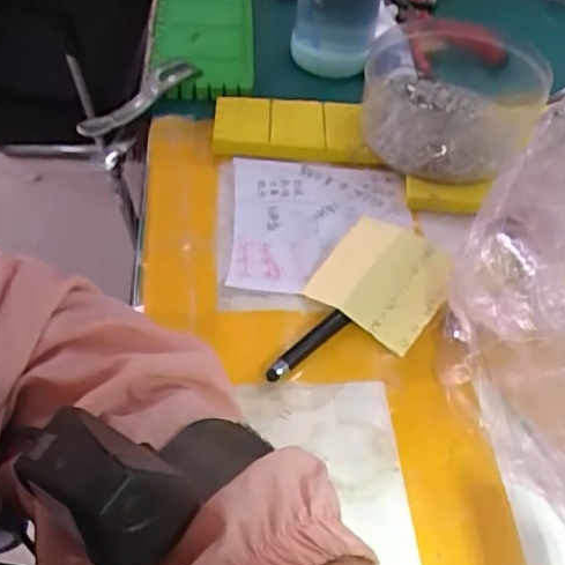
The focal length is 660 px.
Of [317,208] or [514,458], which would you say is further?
[317,208]

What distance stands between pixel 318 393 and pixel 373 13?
371mm

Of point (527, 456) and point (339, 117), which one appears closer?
point (527, 456)

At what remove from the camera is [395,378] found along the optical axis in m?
0.36

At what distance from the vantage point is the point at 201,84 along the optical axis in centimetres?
55.9

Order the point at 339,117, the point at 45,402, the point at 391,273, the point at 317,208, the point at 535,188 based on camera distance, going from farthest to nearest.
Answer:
the point at 339,117 → the point at 317,208 → the point at 391,273 → the point at 535,188 → the point at 45,402

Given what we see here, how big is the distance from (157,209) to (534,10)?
517 mm

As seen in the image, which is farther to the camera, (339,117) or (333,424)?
(339,117)

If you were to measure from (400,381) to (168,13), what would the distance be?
0.47 metres

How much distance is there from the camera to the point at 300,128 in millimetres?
502

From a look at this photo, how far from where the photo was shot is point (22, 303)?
29.8 centimetres

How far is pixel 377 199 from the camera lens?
0.47 metres

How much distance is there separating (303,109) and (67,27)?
0.65m

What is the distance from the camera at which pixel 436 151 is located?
1.477ft

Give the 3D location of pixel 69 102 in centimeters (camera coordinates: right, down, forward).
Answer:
(-36.7, -30.9, 114.7)

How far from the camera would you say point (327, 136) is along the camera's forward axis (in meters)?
0.50

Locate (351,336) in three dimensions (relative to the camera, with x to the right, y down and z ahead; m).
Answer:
(0.039, 0.031, 0.376)

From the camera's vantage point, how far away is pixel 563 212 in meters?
0.30

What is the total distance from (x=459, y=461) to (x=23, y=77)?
1.09 m

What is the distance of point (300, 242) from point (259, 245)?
0.090ft

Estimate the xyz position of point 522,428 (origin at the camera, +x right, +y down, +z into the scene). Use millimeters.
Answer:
(117, 71, 323)

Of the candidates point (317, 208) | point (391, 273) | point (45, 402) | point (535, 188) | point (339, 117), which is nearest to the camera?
point (45, 402)

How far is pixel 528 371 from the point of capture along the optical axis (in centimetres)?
33.1
